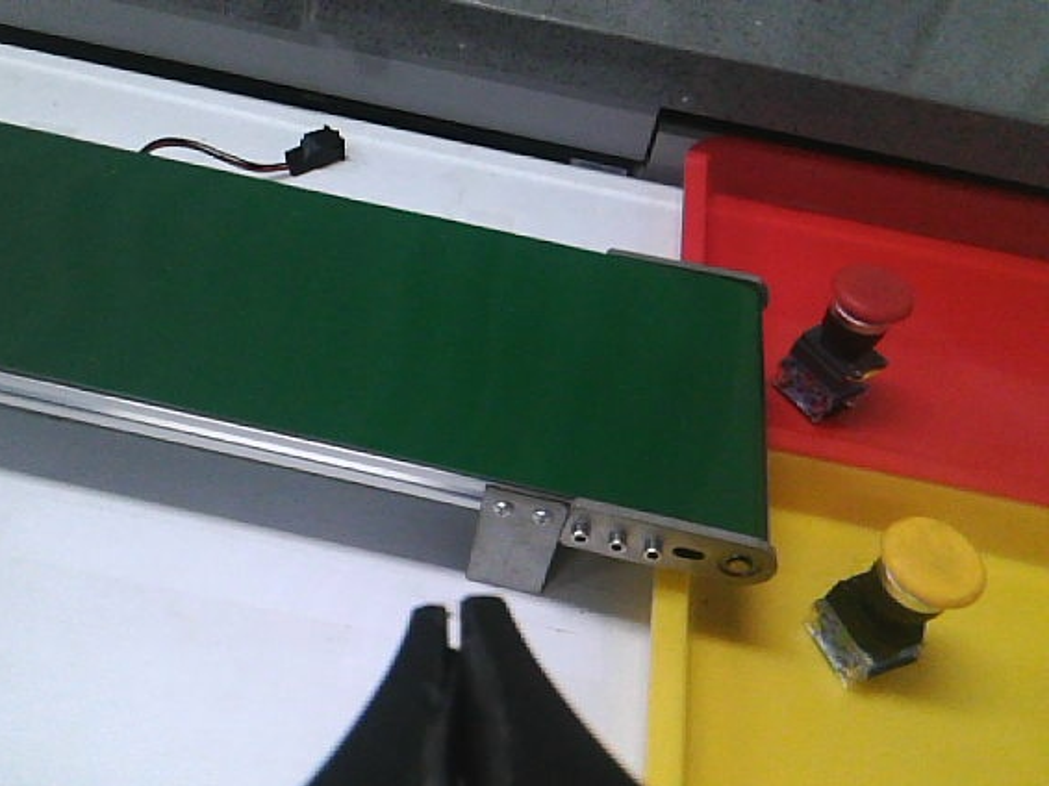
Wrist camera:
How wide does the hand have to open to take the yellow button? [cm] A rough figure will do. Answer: 4 cm
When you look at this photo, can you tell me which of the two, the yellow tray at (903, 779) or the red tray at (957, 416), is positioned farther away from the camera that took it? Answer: the red tray
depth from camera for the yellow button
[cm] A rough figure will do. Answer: 34 cm
